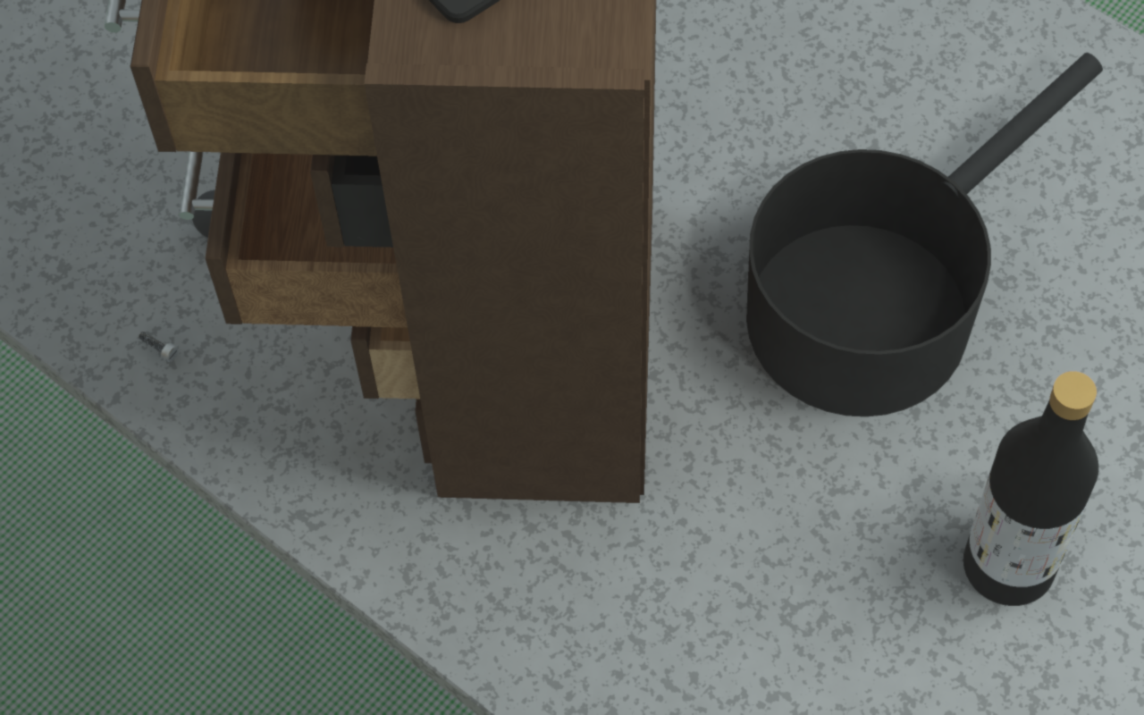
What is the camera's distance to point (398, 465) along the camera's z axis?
185.2cm

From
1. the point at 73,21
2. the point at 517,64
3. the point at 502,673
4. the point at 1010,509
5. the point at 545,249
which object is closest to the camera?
the point at 517,64

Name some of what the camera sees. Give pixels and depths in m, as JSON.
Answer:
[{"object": "bottle", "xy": [1034, 498], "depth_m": 1.612}]

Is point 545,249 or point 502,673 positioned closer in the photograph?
point 545,249

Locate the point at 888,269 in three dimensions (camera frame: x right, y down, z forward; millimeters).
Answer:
(280, -78, 1930)

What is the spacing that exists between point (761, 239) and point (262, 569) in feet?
3.23

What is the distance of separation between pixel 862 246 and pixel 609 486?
0.34 meters

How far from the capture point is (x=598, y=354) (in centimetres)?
160.8

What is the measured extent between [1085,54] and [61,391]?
1.43 m

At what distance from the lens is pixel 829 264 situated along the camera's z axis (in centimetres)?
193.4

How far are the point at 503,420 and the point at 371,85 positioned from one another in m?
0.44

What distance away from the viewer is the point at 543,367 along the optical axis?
64.16 inches

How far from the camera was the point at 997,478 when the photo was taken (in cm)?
163.5

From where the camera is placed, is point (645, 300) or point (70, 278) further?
point (70, 278)

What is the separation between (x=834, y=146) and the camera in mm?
2000

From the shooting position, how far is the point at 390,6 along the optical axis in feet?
4.44

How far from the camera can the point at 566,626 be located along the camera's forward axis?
5.829 ft

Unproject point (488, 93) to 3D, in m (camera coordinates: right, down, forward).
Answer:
(-0.051, -0.161, 1.329)
